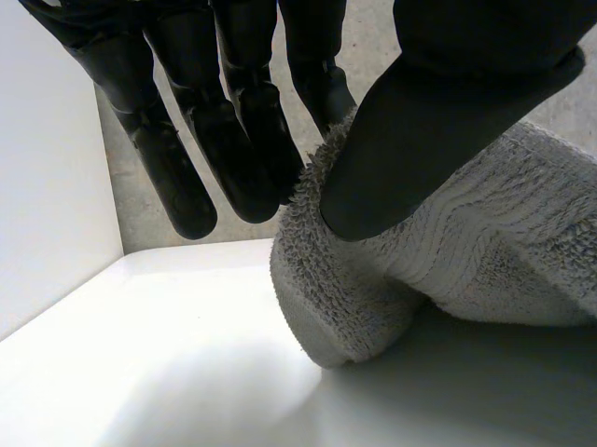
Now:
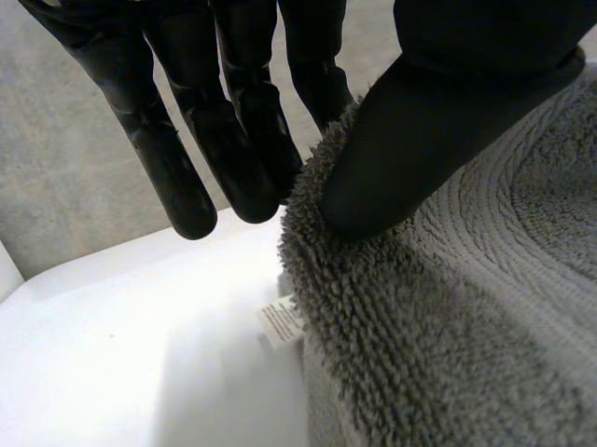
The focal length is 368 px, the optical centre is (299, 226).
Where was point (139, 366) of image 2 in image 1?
[221, 345]
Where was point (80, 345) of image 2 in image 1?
[172, 317]
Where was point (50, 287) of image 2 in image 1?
[146, 265]
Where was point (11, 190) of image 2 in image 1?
[136, 179]
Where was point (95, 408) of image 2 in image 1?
[185, 366]
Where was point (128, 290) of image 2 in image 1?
[212, 283]
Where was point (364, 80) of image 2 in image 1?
hidden
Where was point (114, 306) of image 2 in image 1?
[200, 294]
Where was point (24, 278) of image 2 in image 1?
[124, 252]
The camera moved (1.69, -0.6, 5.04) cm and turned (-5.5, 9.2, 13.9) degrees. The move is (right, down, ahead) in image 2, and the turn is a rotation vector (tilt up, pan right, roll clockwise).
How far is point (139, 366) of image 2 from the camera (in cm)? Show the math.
In image 1: (221, 345)
Lens distortion: small
Without the rotation = (221, 345) rotated by (5.5, -9.2, -13.9) degrees = (188, 334)
Shift in x = 188 - 139 = 49 px
Pixels from centre = 188 - 299 = -111 px
Depth = (focal length · move right - pixels from centre · move ahead) / shift = (368 · 1.69 - (-111) · 5.04) / 49 = (621.92 - (-559.44)) / 49 = 1181.36 / 49 = 24.1 cm
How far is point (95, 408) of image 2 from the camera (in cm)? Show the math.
In image 1: (185, 366)
Lens distortion: small
Without the rotation = (185, 366) rotated by (5.5, -9.2, -13.9) degrees = (157, 364)
Shift in x = 157 - 95 = 62 px
Pixels from centre = 157 - 299 = -142 px
Depth = (focal length · move right - pixels from centre · move ahead) / shift = (368 · 1.69 - (-142) · 5.04) / 62 = (621.92 - (-715.68)) / 62 = 1337.6 / 62 = 21.6 cm
